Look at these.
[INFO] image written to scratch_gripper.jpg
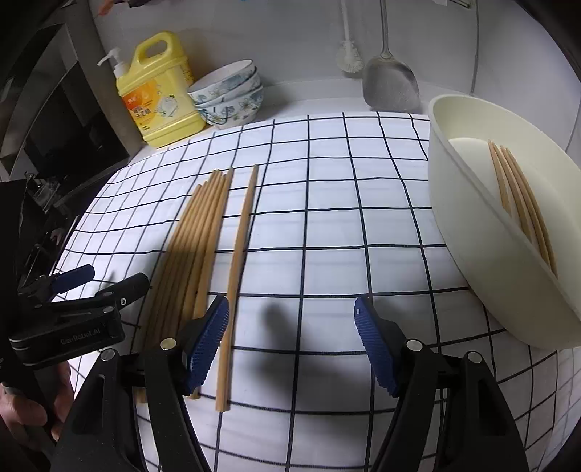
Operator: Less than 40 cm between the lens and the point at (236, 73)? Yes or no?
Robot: Yes
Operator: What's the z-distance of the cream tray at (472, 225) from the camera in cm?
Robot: 9.8 cm, roughly.
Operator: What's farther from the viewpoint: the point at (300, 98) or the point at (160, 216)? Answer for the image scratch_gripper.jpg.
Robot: I'd go with the point at (300, 98).
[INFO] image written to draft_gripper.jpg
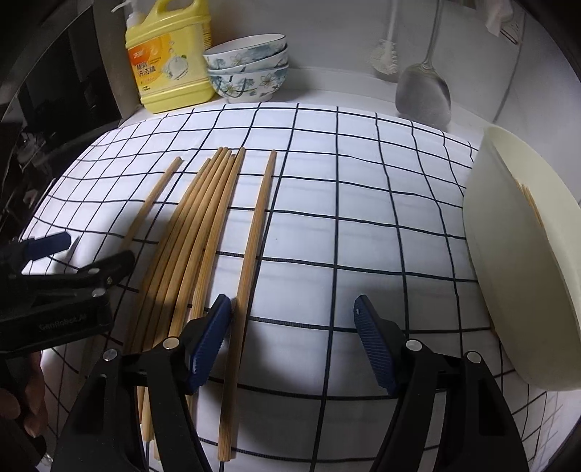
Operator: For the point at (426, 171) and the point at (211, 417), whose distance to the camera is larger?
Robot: The more distant is the point at (426, 171).
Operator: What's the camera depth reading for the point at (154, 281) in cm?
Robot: Its depth is about 12.4 cm.
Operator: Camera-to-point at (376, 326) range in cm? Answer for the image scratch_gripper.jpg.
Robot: I'd say 8.2 cm.
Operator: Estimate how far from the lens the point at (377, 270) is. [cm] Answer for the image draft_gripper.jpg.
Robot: About 13.4 cm from the camera.
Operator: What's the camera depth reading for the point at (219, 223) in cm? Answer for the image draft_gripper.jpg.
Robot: About 15.0 cm.
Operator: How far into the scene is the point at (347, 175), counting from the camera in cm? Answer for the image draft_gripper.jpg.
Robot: It's roughly 18.1 cm from the lens.
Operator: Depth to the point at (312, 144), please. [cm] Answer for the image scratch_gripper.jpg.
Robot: 24.6 cm from the camera.
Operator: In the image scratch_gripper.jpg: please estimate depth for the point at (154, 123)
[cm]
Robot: 30.4 cm, roughly.
